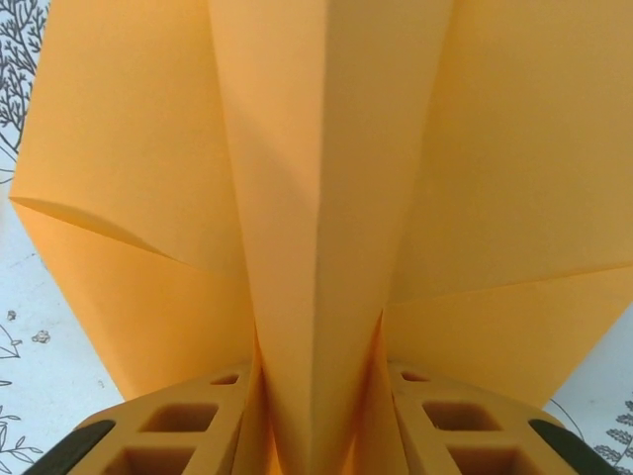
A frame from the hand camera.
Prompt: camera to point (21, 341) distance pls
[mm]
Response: 98

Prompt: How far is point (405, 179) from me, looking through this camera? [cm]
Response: 7.8

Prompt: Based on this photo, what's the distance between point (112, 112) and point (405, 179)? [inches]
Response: 2.5

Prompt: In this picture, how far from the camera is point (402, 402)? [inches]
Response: 2.8

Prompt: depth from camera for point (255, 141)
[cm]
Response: 7.2

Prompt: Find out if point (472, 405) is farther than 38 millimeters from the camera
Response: Yes

